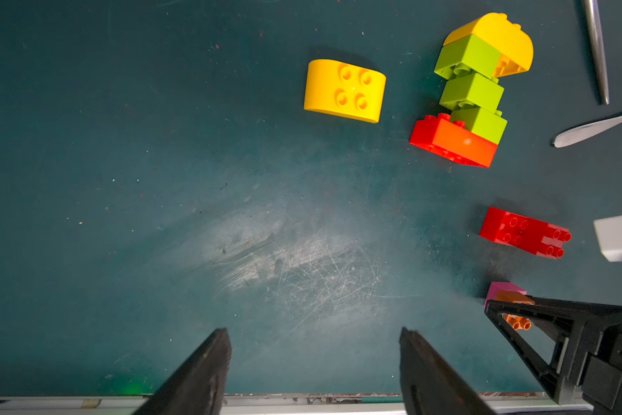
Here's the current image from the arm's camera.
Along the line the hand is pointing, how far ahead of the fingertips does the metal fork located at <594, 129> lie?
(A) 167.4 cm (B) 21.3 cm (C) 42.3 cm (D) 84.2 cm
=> B
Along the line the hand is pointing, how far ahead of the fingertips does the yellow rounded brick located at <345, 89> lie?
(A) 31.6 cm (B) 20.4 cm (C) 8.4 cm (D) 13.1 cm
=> D
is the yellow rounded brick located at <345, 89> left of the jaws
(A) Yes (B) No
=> B
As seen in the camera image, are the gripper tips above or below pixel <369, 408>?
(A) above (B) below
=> A
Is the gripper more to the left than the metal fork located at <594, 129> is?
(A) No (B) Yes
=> B
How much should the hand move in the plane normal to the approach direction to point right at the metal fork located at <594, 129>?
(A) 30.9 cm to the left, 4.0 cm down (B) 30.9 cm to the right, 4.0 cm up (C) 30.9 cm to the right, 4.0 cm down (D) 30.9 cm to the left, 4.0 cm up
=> B
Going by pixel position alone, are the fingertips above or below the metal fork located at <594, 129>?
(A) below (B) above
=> A
